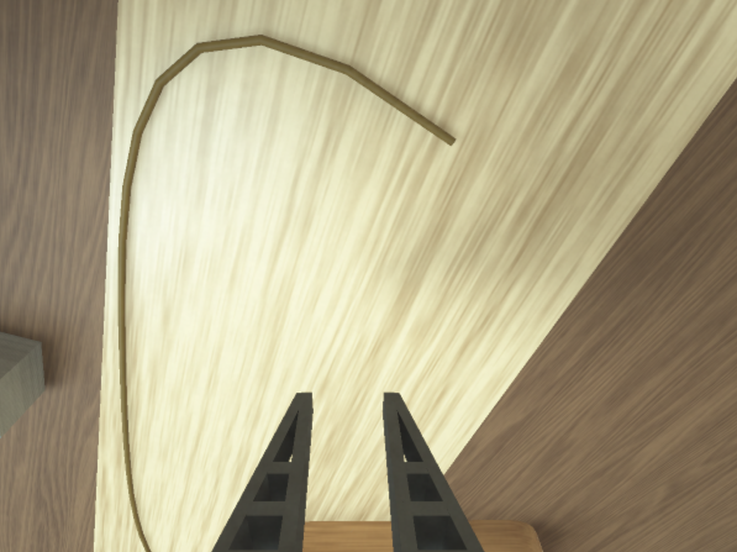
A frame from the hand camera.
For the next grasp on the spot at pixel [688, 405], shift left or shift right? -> right
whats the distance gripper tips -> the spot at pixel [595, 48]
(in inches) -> ~5.9 inches
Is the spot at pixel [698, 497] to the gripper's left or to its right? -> right
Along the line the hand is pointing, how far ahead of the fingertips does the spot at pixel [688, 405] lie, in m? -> ~0.069 meters
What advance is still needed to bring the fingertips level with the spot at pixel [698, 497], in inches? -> ~2.6 inches
